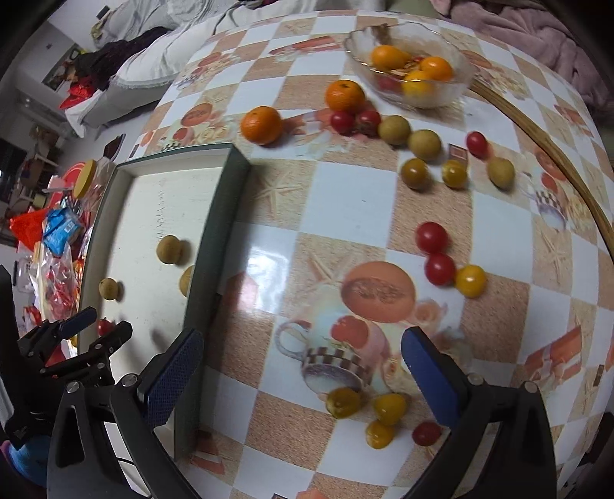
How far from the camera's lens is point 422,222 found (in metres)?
0.154

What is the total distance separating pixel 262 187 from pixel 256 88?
15.0 cm

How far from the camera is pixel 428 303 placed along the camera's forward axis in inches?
5.66

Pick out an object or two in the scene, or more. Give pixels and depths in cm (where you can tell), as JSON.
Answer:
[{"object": "glass bowl", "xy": [455, 50]}, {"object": "curved wooden strip", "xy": [537, 134]}, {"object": "tray", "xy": [215, 215], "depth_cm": 17.0}]

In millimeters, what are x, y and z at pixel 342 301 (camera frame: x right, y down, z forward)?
(28, 27, 160)

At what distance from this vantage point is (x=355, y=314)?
0.511ft

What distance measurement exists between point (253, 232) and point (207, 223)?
0.132 ft

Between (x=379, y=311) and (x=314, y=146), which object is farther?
(x=314, y=146)

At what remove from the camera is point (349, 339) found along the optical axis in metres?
0.154

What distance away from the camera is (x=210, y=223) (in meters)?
0.165

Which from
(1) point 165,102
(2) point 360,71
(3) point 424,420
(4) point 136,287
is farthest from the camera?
(1) point 165,102

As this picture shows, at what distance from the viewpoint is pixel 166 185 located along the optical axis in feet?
0.739

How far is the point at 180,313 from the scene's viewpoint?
0.189 metres

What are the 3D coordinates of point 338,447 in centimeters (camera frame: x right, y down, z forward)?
(2.8, 14.3, 13.8)

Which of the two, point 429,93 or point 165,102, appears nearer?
point 429,93

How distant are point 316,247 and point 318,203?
35mm

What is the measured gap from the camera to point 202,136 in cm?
23.1

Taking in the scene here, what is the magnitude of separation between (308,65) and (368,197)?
20.0cm
